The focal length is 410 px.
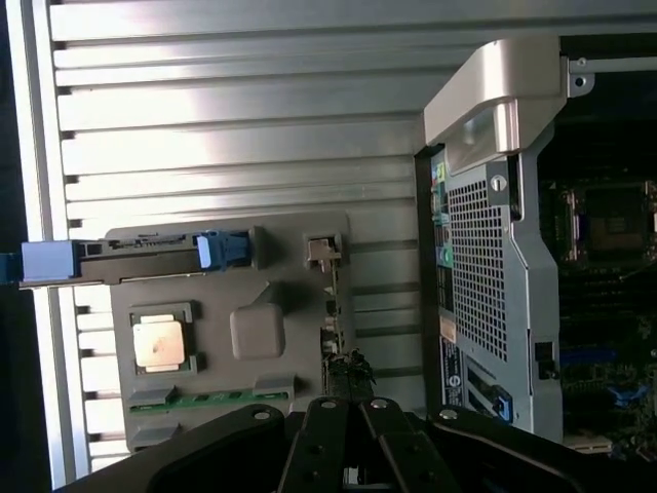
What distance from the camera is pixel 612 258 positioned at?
36.2cm

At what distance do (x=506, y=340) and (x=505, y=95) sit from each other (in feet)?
0.448

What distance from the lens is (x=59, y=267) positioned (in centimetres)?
20.7

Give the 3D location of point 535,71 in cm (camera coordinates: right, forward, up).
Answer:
(10.6, 20.4, 9.2)

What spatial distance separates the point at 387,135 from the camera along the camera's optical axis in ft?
1.215

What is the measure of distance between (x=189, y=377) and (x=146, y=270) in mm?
186

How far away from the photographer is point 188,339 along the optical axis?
0.362 metres

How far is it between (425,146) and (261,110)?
15.1 centimetres

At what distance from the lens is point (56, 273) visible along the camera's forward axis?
20.7 centimetres

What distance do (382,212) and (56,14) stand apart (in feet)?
1.133

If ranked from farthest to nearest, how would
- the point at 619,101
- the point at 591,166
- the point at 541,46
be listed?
1. the point at 591,166
2. the point at 619,101
3. the point at 541,46

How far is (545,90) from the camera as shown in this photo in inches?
8.09

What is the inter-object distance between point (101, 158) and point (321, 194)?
20.4 centimetres

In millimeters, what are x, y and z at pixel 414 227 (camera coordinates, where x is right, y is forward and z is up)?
(80, 374, 22)

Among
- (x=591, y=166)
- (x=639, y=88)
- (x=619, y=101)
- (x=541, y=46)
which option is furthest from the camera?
(x=591, y=166)

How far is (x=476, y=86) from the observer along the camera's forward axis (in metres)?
0.218

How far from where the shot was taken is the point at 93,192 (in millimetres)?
366

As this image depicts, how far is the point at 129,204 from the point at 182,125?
0.284 ft

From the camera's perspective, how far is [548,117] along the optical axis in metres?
0.209

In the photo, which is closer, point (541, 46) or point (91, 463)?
point (541, 46)

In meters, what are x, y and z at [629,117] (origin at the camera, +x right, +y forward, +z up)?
(0.262, 0.347, 0.116)

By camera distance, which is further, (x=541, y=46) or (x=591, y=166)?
(x=591, y=166)

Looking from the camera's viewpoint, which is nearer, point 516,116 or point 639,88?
point 516,116
